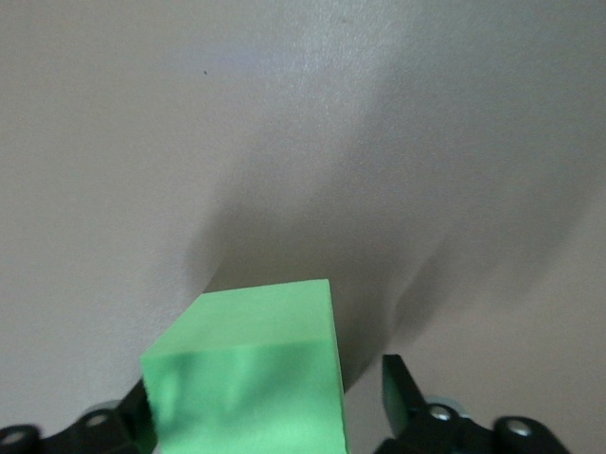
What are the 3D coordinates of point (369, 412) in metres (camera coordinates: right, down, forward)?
(0.031, 0.088, 0.174)

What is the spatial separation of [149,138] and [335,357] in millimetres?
121

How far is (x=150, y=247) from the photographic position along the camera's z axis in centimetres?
16.6

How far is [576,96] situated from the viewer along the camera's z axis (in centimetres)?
14.8

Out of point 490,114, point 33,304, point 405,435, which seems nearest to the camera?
point 405,435

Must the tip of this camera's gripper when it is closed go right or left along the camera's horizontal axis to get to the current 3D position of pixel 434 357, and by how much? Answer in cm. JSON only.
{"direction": "right", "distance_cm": 7.0}

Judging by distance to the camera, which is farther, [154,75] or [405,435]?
[154,75]

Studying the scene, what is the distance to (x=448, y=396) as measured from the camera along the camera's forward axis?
17.1 centimetres

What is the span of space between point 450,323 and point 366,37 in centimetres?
12.9

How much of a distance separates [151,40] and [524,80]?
15.5 centimetres

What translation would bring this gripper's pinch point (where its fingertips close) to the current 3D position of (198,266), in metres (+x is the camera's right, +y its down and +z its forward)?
(-0.038, -0.043, 0.003)

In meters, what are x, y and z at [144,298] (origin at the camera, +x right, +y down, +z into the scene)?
(-0.075, 0.033, 0.170)

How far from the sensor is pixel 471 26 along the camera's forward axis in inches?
5.74

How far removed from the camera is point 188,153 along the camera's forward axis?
6.26 inches

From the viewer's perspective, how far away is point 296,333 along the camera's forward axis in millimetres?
110

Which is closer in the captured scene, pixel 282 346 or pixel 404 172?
pixel 282 346

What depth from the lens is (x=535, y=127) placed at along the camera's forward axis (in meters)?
0.151

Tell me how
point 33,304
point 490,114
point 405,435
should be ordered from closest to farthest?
point 405,435, point 490,114, point 33,304

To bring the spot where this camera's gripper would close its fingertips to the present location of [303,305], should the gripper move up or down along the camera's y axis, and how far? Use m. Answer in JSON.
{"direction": "up", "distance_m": 0.032}

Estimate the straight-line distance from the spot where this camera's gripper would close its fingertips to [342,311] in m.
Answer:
0.035

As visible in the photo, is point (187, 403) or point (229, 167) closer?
point (187, 403)

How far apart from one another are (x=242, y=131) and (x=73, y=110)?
0.246 ft

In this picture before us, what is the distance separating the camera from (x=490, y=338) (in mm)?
166

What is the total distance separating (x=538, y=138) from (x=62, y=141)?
0.204 m

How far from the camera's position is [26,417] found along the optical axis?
0.182 m

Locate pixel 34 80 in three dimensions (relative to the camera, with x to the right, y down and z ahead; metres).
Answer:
(-0.117, -0.064, 0.156)

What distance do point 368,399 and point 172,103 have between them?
0.528ft
